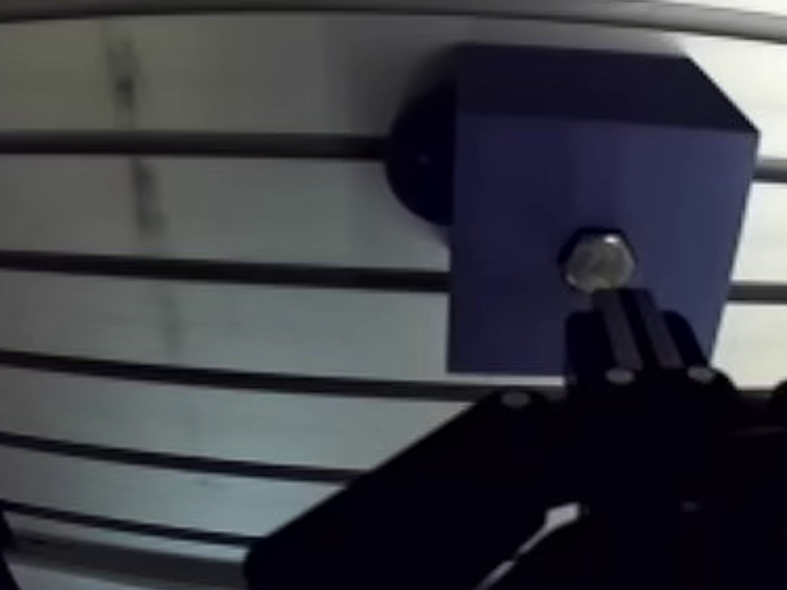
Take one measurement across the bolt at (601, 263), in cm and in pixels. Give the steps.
Actual size ~ 1.8 cm
Endpoints: (563, 263), (634, 263)
Size in the image = 634 - 563 = 71 px
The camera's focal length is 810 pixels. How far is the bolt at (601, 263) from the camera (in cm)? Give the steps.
Distance from the camera = focal length * actual size / size in the image = 810 * 1.8 / 71 = 20.5 cm
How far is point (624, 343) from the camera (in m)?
0.152
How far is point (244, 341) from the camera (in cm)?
30.0
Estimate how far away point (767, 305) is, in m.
0.295
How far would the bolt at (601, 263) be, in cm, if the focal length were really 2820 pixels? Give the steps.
Distance from the camera = focal length * actual size / size in the image = 2820 * 1.8 / 71 = 71.5 cm
